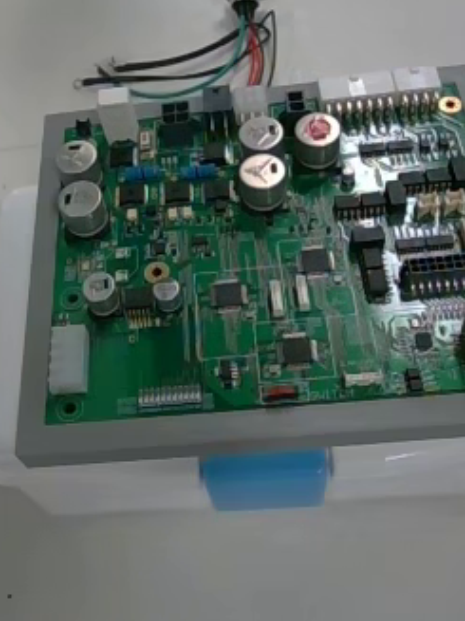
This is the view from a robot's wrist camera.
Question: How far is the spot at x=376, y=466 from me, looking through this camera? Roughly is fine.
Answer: 330mm

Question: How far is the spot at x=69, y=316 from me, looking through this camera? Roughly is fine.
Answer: 280mm

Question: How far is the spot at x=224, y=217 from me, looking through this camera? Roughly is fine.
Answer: 298mm

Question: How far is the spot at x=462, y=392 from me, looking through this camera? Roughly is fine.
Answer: 257mm

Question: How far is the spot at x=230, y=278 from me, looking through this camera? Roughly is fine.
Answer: 284mm

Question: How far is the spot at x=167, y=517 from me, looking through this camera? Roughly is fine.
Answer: 393mm

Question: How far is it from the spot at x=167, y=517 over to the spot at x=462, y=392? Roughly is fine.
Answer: 192mm

